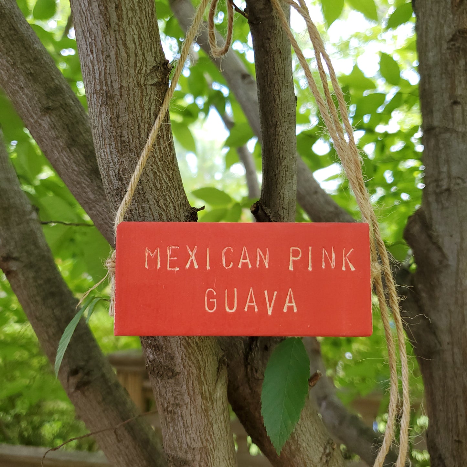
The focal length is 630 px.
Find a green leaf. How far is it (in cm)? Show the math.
Location: (284, 389)
Edge pixels: (278, 454), (292, 337)
Span in pixels = sqrt((292 - 278)**2 + (454 - 337)**2) = 118 px
Real span ~ 6.6 cm
Distance from the camera = focal length * real span / span in pixels = 630 * 6.6 / 118 = 35.2 cm
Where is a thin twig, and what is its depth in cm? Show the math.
Location: (66, 223)
Edge pixels: (40, 222), (94, 225)
Span in pixels = sqrt((94 - 40)**2 + (225 - 222)**2) = 54 px
Real span ~ 4.1 cm
Distance from the camera = focal length * real span / span in pixels = 630 * 4.1 / 54 = 47.8 cm
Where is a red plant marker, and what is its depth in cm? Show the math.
Location: (243, 278)
Edge pixels: (116, 278), (368, 280)
Span in pixels = sqrt((368 - 116)**2 + (280 - 278)**2) = 252 px
Real span ~ 13.3 cm
Distance from the camera = focal length * real span / span in pixels = 630 * 13.3 / 252 = 33.2 cm
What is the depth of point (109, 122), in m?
0.352
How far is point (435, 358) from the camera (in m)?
0.433
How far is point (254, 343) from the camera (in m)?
0.415
